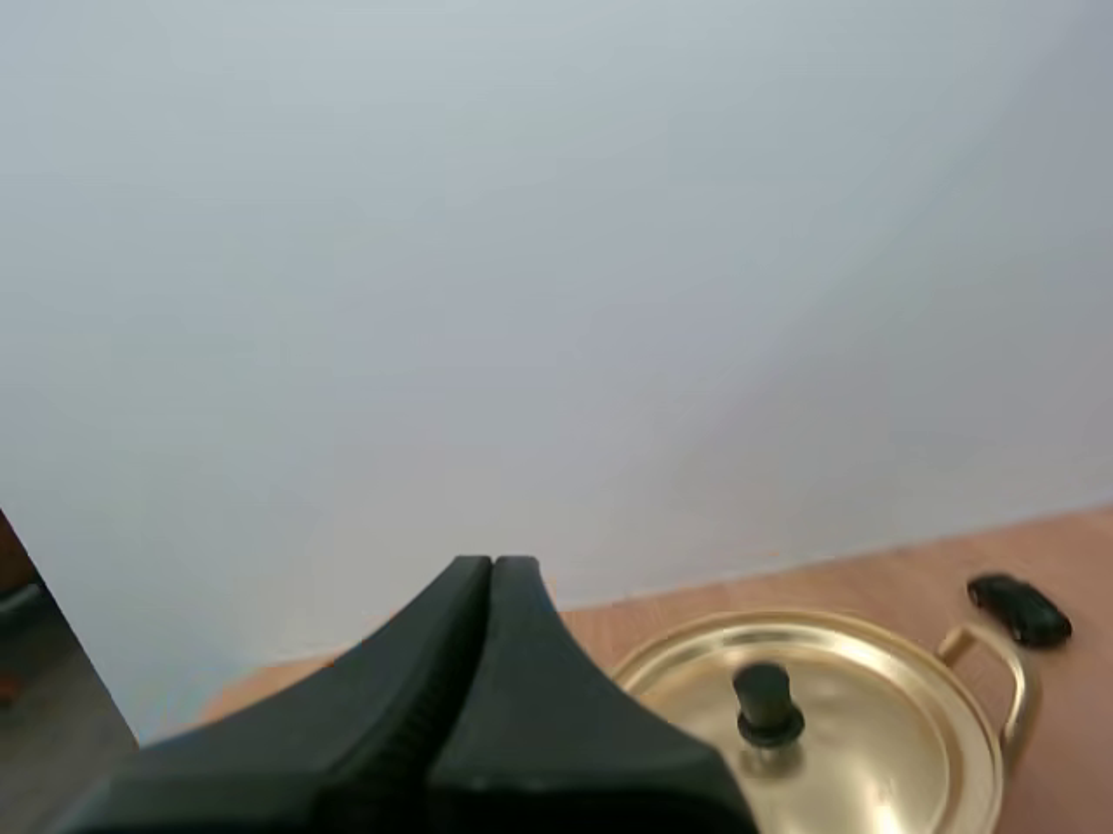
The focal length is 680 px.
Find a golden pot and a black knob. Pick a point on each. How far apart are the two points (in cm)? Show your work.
Golden pot: at (882, 746), depth ≈ 26.6 cm
Black knob: at (771, 721), depth ≈ 27.5 cm
Difference across the image ≈ 4.2 cm
Depth difference = 27.5 − 26.6 = 0.9 cm
Distance = √(difference across the image² + depth difference²) = √(4.2² + 0.9²) = 4.3 cm
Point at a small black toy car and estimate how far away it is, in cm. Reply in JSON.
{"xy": [1011, 600], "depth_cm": 40.7}
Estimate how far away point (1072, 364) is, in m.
0.475
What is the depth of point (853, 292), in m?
0.461
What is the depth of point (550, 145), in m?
0.429
